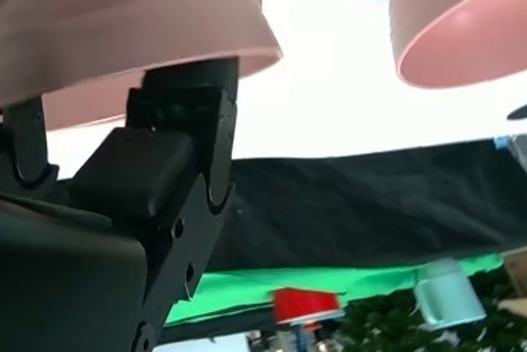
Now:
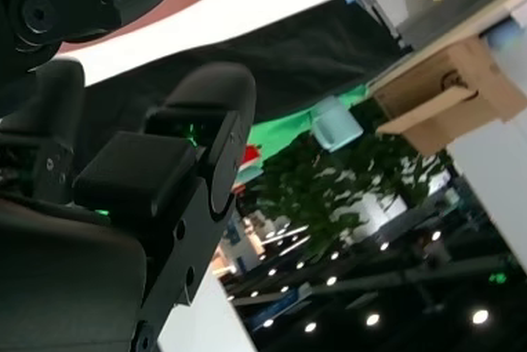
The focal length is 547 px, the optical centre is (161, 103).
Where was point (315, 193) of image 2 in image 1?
[405, 347]
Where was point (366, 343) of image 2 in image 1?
out of view
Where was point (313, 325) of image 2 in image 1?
out of view
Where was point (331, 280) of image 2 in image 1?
out of view
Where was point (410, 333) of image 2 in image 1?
out of view
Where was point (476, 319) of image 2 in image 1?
out of view
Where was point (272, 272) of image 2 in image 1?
out of view
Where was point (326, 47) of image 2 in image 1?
[457, 195]
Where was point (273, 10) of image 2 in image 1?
[395, 135]
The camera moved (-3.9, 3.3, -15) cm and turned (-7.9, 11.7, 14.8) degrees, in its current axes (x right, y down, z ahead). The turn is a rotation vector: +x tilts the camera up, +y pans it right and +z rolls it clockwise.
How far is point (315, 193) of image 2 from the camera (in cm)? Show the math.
Same point in image 1: (405, 347)
Lens distortion: small
Corrected for the turn = (405, 347) rotated by (7.9, -11.7, -14.8) degrees = (313, 200)
Parallax in y = 200 - 193 = 7 px, too small to triangulate
Estimated depth ≈ 410.5 cm
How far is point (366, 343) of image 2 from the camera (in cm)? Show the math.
Same point in image 1: out of view, so can't triangulate
Estimated depth ≈ 519.5 cm
